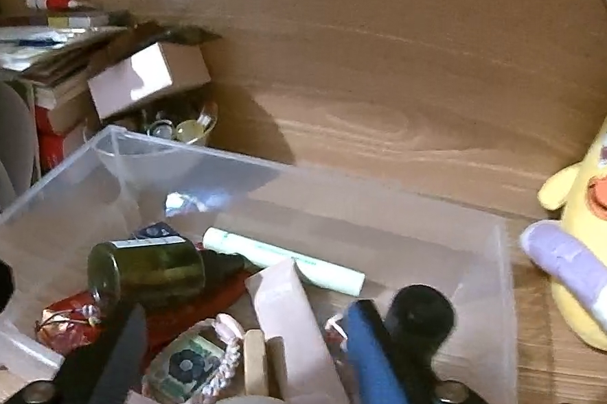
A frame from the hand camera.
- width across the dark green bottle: 0.037 m
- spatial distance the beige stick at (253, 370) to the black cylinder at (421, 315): 0.089 m
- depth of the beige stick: 0.192 m
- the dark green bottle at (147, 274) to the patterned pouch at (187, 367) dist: 0.052 m
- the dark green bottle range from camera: 0.206 m
